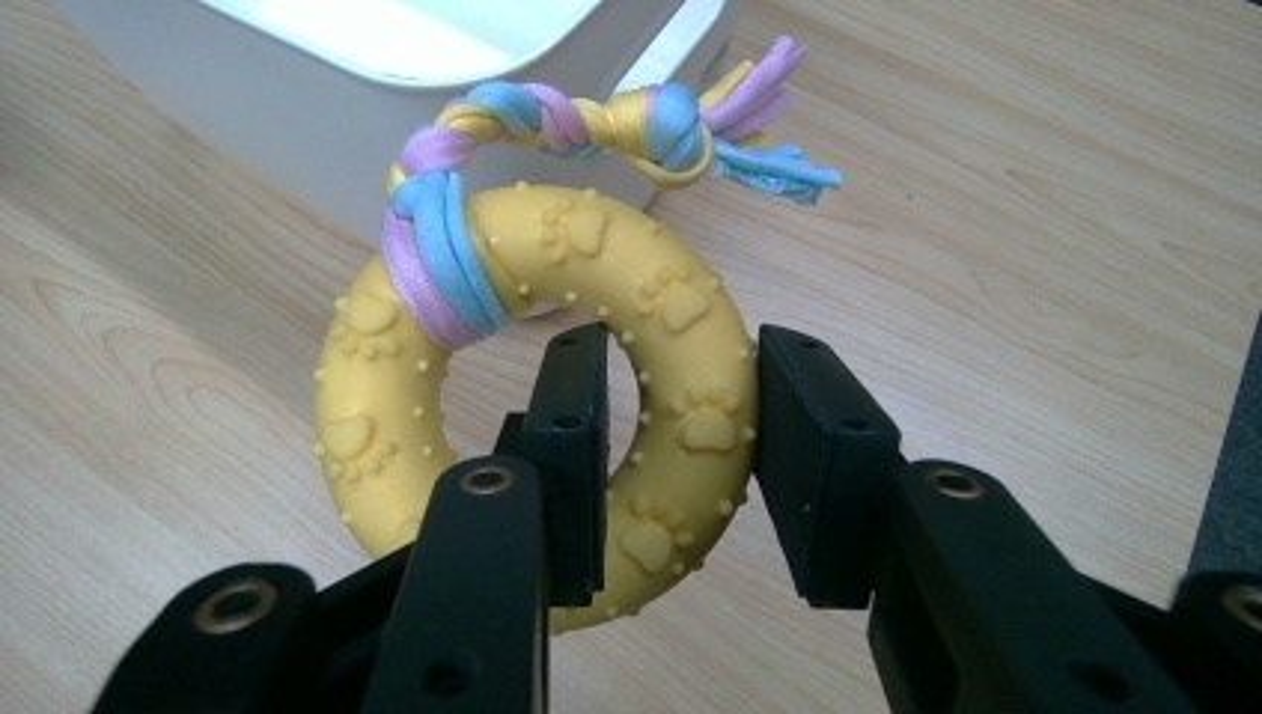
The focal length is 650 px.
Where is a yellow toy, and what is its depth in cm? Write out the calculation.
Position in the image: (540, 245)
Endpoints: (382, 247), (752, 359)
Apparent size = √((752 - 382)² + (359 - 247)²) = 387 px
Actual size ≈ 5.6 cm
Distance from the camera = focal length × actual size / apparent size = 650 × 5.6 / 387 = 9.4 cm
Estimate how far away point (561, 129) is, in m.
0.112
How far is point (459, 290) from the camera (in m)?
0.092
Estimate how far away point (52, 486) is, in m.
0.258
